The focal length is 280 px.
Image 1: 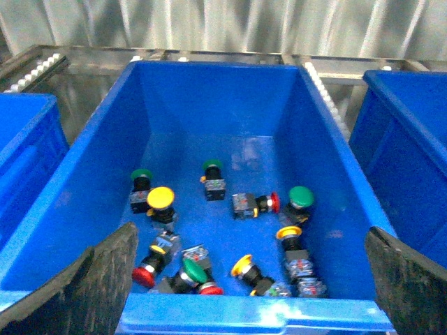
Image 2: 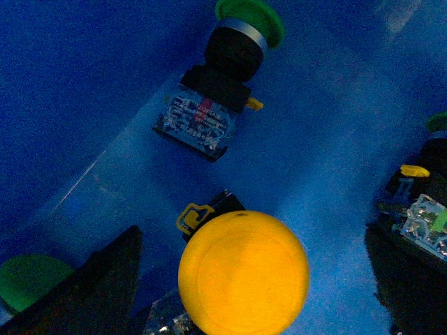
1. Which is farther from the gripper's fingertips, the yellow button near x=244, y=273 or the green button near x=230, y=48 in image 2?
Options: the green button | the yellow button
the green button
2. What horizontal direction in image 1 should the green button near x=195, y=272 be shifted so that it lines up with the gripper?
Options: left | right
right
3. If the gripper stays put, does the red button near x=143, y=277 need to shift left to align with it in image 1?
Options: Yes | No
No
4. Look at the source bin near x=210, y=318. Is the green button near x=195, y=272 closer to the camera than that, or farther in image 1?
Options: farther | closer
farther
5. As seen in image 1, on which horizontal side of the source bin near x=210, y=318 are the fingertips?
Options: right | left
right
